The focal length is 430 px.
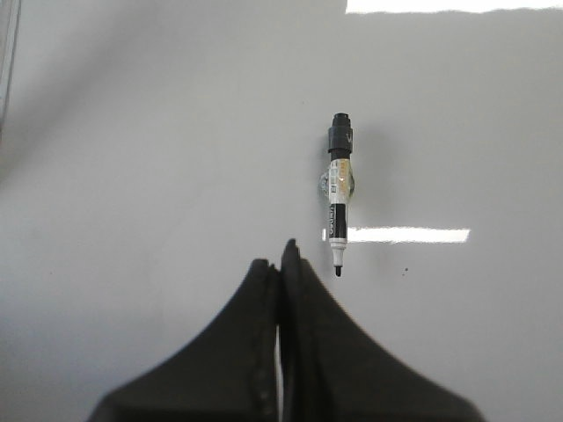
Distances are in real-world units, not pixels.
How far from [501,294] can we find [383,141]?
15.8 centimetres

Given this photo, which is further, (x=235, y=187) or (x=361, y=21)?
(x=361, y=21)

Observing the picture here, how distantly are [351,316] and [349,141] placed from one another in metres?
0.145

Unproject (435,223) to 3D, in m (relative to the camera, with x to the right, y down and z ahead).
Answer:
(0.131, 0.027, 0.368)

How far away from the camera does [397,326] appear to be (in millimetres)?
355

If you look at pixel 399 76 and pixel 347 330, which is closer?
pixel 347 330

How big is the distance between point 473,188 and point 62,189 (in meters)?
0.356

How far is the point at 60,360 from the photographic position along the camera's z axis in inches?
13.93

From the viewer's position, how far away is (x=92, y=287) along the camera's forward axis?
14.31 inches

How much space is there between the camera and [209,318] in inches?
14.17

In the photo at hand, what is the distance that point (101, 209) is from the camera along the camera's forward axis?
37.5cm

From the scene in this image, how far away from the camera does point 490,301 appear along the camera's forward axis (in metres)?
0.355

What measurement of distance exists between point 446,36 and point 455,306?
241 mm

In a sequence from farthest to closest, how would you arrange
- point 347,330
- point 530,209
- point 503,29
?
point 503,29
point 530,209
point 347,330

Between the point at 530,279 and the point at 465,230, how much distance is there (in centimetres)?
6.3

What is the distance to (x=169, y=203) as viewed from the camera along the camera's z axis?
1.233ft

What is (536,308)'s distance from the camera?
0.353 m

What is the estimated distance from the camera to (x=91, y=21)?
40.7 centimetres

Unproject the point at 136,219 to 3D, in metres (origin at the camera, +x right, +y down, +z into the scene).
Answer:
(-0.126, 0.024, 0.374)

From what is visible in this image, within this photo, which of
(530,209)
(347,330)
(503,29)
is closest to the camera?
(347,330)

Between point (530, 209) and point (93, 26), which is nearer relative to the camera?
point (530, 209)

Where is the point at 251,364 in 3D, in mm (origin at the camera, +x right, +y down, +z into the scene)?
(-5, 27, 69)

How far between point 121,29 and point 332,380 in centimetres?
41.7
